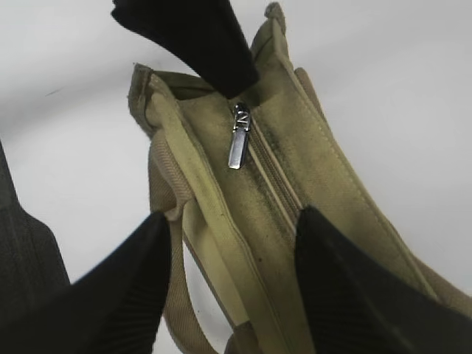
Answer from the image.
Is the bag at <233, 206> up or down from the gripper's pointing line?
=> Down
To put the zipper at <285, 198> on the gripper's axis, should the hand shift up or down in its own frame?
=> Down
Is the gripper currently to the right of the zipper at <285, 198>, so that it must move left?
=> Nope
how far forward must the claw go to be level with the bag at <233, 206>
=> Roughly 7.4 centimeters
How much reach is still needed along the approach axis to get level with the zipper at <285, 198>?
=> Roughly 7.2 centimeters
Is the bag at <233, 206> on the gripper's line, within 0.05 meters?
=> Yep
